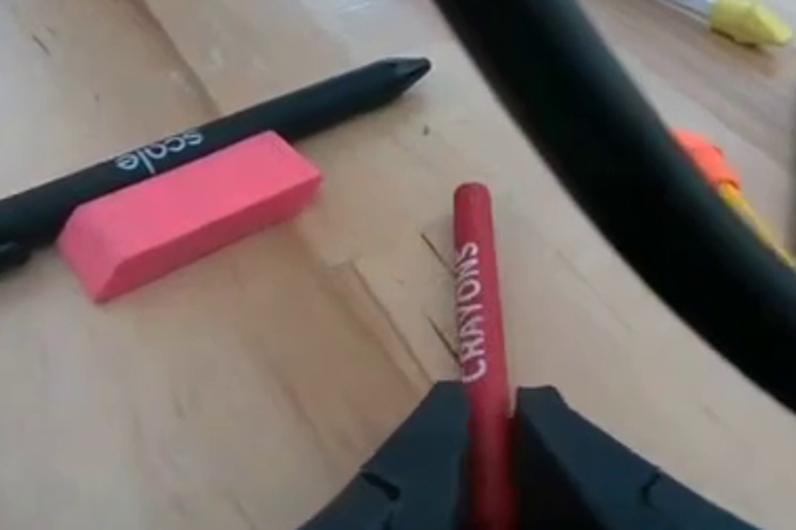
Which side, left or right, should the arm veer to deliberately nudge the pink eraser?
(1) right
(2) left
2
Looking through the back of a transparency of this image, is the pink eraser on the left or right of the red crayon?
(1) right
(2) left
1
